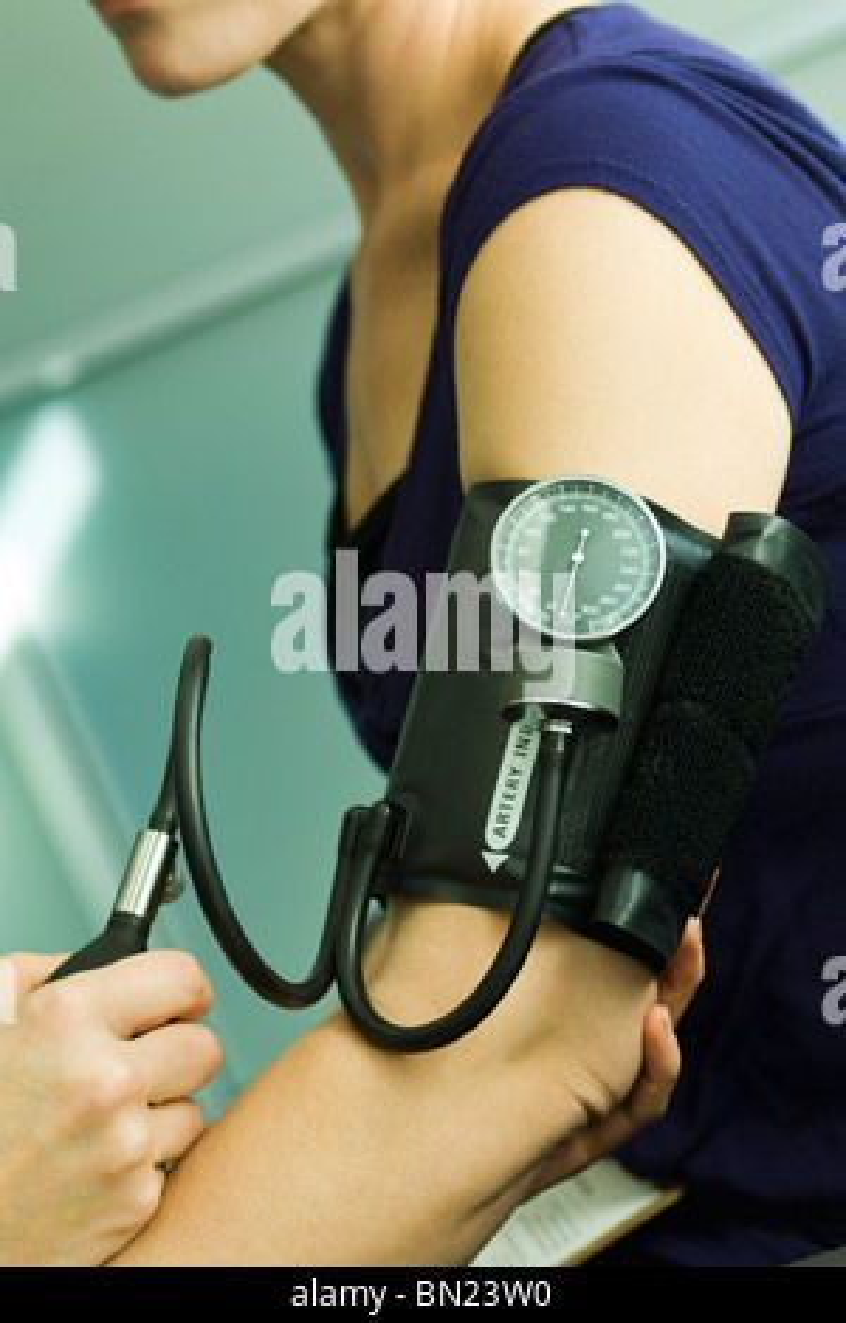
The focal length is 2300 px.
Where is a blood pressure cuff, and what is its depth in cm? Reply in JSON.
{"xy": [610, 757], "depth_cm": 71.9}
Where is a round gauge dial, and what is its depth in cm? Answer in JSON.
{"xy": [579, 557], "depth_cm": 71.1}
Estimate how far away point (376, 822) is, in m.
0.730
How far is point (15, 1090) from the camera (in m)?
0.730
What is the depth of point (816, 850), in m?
0.833
